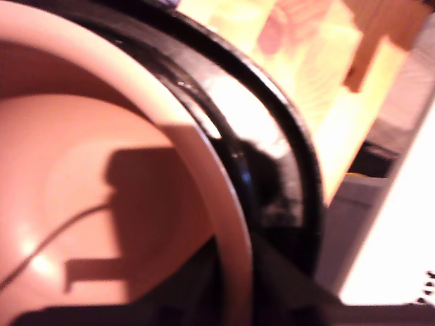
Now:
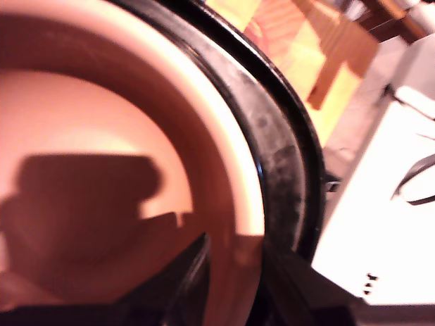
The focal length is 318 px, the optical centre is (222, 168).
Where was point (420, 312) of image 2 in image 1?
on the gripper
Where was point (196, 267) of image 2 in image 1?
on the gripper
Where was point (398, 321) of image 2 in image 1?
on the gripper
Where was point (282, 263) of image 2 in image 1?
on the gripper
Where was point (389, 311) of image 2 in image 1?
on the gripper
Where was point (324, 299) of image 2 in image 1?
on the gripper
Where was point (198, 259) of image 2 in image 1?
on the gripper
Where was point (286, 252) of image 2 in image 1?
on the gripper
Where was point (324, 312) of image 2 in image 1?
on the gripper
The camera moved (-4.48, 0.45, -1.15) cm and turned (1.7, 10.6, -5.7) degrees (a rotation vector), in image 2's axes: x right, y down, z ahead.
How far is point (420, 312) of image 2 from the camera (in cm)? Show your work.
Same point in image 1: it moves with the camera, so can't triangulate
Estimated depth ≈ 5.5 cm
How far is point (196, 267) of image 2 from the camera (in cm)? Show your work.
Same point in image 1: it moves with the camera, so can't triangulate
Estimated depth ≈ 10.2 cm
